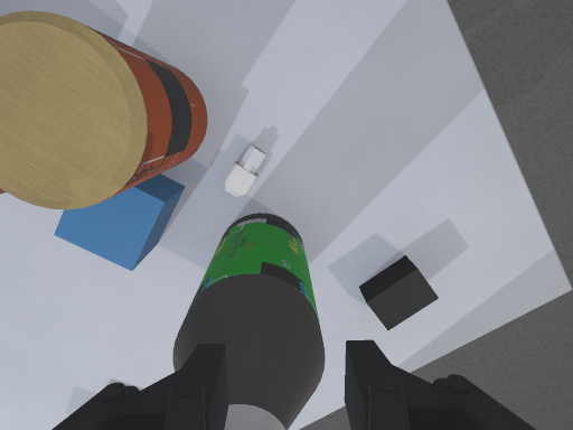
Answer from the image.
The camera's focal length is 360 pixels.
To be level with the bottle, the gripper must still advance 3 cm.
To aim directly at the can, the end effector must shift, in its own camera frame, up.
Depth aside, aligning with the cube seen at (123, 222) needs a move of 9 cm to the left and 1 cm up.
The block seen at (397, 292) lies ahead of the gripper tips, along the gripper axis, by 14 cm.
From the hand camera's perspective, the plug is offset from the gripper centerline by 3 cm up.
Your fingertips get to the point at (331, 33) if you move the hand 3 cm to the right, 12 cm up and 16 cm forward.
